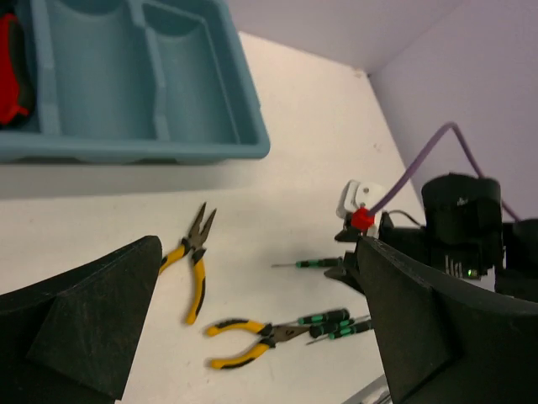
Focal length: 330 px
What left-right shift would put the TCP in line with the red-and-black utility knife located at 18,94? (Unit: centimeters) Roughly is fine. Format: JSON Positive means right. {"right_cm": -25}
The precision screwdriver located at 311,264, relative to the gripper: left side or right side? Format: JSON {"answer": "right"}
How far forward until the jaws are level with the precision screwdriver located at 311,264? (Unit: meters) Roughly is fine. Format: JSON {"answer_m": 0.18}
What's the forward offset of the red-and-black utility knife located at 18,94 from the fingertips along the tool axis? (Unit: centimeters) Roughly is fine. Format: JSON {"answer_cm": 21}
